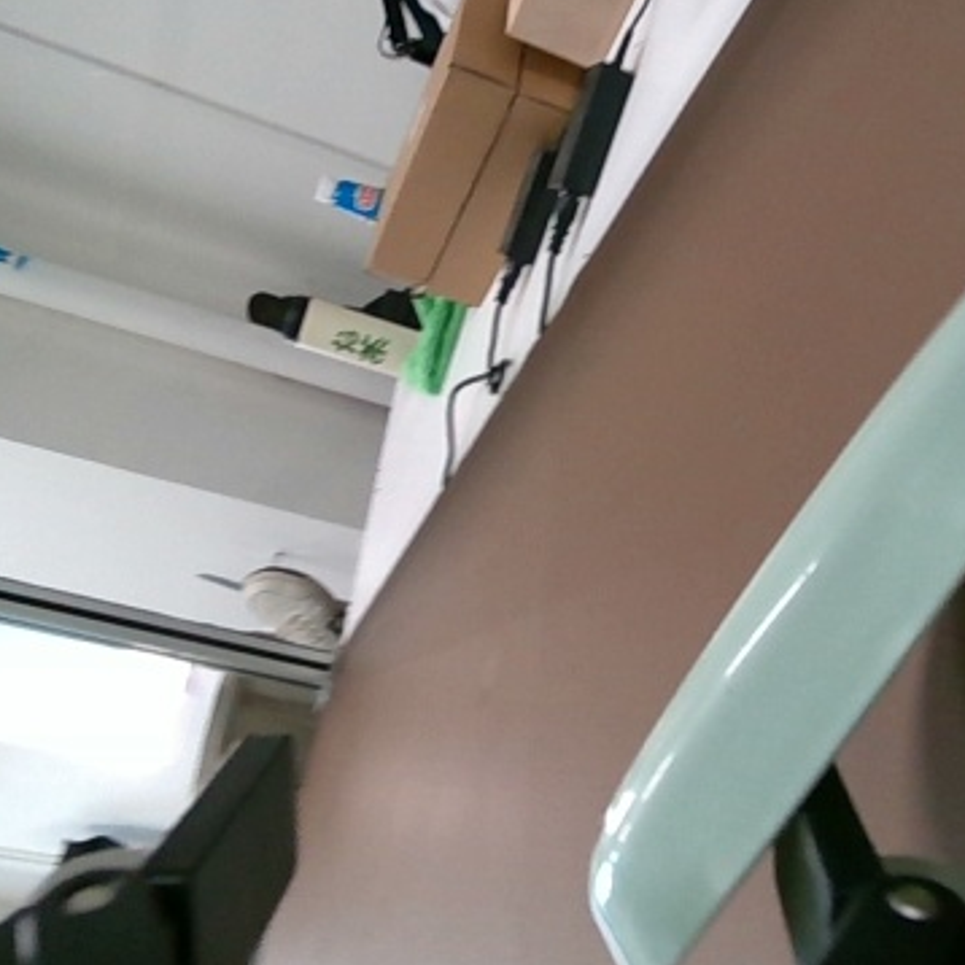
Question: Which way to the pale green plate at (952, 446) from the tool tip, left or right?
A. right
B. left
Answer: A

